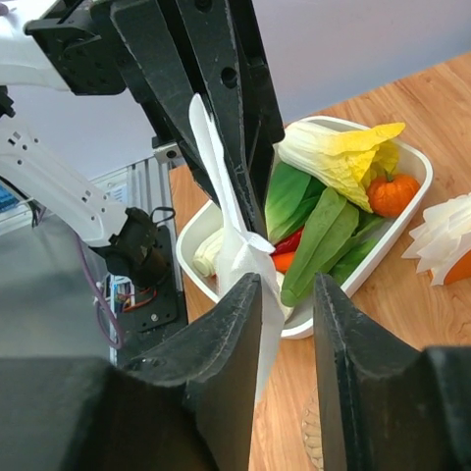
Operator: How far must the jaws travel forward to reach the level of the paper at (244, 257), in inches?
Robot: 0.7 inches or so.
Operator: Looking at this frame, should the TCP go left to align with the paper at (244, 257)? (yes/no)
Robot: Yes
